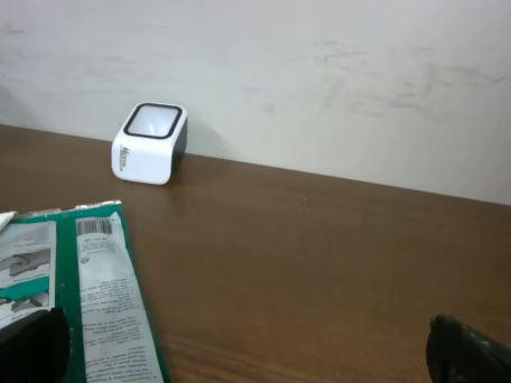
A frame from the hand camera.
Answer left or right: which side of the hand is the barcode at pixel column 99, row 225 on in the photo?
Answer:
left
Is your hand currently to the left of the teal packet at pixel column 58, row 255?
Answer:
no
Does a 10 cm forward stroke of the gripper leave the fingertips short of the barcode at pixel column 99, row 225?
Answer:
yes
